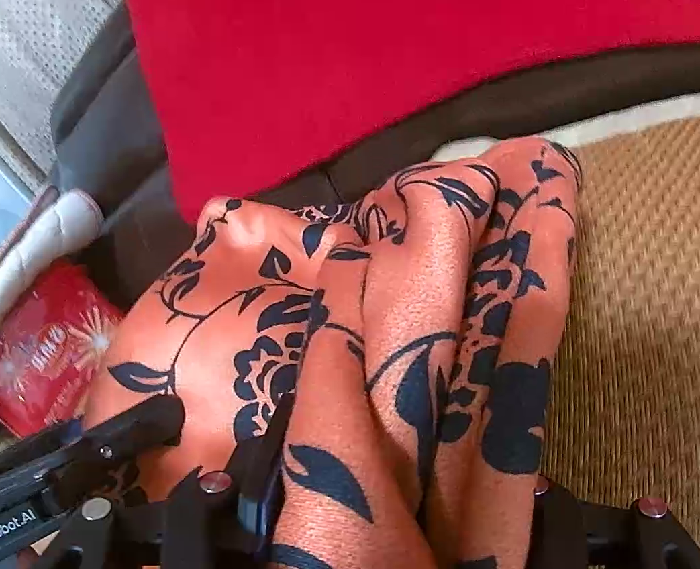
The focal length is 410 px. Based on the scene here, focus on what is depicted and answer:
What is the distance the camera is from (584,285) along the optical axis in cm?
18.1

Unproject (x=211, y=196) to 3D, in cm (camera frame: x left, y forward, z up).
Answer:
(18.5, 51.8, 11.6)

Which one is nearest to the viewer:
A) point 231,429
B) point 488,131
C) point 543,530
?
point 543,530

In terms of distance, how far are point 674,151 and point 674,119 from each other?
0.163 ft

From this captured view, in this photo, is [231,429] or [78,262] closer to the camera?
[231,429]

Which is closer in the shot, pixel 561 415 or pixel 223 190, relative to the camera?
pixel 561 415

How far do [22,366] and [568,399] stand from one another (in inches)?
27.73

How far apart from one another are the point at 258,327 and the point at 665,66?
1.267 ft

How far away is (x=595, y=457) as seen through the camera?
127mm

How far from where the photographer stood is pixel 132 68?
1.832 feet

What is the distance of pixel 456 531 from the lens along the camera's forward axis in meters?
0.070

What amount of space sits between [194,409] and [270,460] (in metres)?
0.087

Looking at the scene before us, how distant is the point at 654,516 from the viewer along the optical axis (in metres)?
0.057

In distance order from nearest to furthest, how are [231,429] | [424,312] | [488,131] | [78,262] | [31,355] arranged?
[424,312]
[231,429]
[488,131]
[31,355]
[78,262]

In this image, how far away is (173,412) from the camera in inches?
5.99

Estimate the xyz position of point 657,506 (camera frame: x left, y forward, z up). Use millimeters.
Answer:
(-65, 60, -47)

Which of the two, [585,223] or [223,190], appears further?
[223,190]

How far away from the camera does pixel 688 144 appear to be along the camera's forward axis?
186 millimetres

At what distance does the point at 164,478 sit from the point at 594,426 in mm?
177

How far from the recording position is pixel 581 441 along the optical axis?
0.445 ft

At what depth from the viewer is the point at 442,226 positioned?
108mm

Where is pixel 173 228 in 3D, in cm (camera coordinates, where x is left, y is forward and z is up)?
(26.5, 57.4, 8.4)

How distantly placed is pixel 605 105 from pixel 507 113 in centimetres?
9.4
